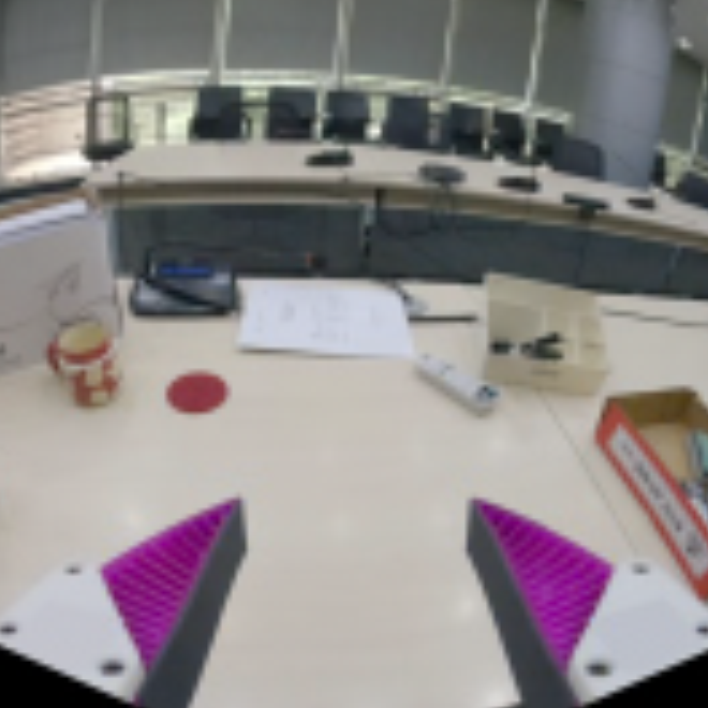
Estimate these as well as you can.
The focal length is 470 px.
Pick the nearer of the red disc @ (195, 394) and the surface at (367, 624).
The surface at (367, 624) is closer.
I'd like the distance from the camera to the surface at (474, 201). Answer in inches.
75.9 inches, roughly.
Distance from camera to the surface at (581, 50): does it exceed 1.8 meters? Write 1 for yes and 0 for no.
1
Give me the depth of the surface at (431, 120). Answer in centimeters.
Approximately 498.7 centimeters.
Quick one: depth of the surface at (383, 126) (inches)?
Looks like 183.8 inches.
